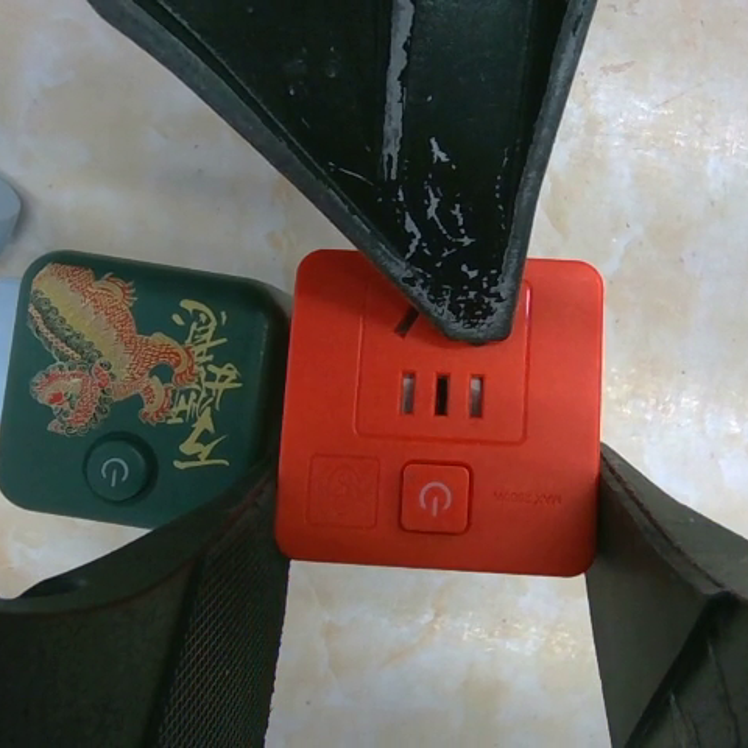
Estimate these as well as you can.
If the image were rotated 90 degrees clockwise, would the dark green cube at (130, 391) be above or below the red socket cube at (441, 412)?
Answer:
above
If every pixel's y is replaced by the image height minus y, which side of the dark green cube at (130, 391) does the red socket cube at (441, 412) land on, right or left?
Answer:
right
